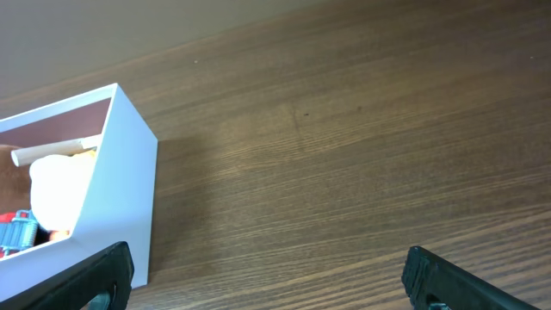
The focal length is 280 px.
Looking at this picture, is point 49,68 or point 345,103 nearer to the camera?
point 345,103

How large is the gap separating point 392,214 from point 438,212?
0.04m

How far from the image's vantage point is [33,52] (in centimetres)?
52.7

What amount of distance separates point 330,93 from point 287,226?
19.1 centimetres

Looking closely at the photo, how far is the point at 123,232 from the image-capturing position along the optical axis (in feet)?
0.76

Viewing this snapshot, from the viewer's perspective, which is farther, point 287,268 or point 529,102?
point 529,102

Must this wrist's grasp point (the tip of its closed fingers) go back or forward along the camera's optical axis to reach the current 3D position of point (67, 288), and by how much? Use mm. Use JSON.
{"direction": "back", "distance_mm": 32}

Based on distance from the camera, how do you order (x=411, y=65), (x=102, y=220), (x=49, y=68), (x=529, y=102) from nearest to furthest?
(x=102, y=220), (x=529, y=102), (x=411, y=65), (x=49, y=68)

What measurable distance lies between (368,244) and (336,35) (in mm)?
357

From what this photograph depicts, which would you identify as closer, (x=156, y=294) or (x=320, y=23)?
(x=156, y=294)

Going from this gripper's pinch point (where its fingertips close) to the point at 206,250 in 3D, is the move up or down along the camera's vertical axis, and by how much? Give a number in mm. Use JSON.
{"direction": "down", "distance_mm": 51}

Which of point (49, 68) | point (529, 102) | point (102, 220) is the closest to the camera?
point (102, 220)

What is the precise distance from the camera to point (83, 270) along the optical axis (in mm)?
69

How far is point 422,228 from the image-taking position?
222 mm

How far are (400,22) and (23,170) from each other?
1.755 feet

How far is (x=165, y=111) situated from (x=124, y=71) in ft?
0.65

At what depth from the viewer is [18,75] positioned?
551 mm

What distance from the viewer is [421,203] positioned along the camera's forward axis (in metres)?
0.24

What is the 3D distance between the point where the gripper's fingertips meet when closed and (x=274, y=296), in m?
0.14

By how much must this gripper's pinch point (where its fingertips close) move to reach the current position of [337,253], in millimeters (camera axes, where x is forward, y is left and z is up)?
(128, -51, -45)

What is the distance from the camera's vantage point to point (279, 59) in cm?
44.3

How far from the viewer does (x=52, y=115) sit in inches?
12.06

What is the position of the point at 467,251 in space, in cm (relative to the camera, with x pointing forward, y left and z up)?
(20.4, -14.4, -7.2)

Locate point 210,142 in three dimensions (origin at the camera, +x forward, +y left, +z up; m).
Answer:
(0.343, 0.077, 0.014)

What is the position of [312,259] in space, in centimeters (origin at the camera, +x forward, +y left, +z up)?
(22.3, -3.1, -8.5)

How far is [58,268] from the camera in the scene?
0.583 ft

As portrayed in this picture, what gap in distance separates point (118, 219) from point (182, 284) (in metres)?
0.08
